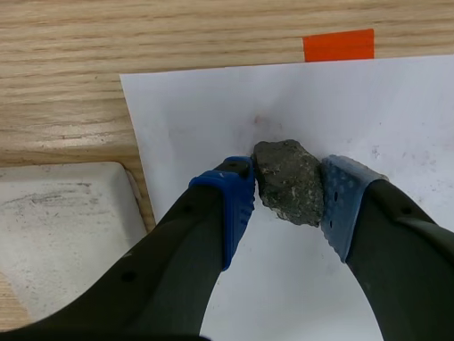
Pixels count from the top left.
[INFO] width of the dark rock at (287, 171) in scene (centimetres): 2.2
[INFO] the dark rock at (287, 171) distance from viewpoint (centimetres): 12.1
